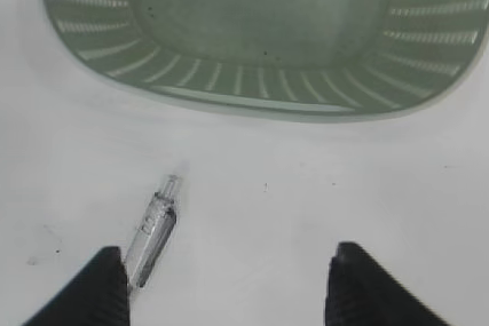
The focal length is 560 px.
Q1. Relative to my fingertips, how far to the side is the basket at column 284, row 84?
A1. Right 28 millimeters

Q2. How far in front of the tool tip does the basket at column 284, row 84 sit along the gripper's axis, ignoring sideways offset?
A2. 121 millimeters

